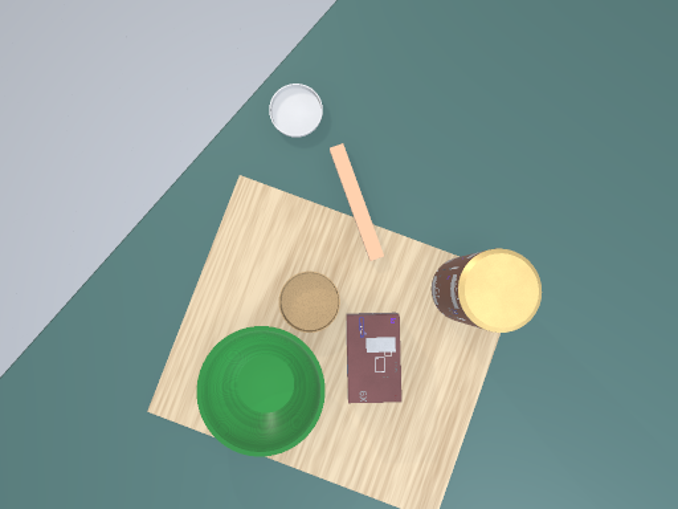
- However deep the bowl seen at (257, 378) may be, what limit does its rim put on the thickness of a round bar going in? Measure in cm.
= 11.3
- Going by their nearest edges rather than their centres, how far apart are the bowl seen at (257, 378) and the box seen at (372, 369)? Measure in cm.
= 2.2
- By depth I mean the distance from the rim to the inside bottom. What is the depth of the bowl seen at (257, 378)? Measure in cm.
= 3.2
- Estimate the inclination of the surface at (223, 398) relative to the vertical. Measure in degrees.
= 46
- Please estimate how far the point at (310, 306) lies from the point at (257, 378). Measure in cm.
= 8.9
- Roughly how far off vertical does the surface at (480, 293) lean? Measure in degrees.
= 90
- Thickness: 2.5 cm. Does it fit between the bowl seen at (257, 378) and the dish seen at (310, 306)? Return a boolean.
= False
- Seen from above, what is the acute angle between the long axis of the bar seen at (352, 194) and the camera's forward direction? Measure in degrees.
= 22
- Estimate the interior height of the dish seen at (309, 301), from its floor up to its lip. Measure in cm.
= 1.0
